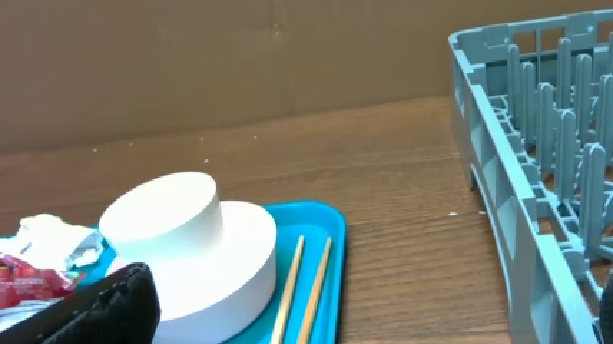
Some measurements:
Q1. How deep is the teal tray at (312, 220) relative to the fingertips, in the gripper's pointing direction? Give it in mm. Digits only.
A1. 265

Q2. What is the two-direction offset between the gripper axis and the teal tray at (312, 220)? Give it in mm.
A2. left 58, down 180

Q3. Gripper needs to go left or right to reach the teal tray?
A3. left

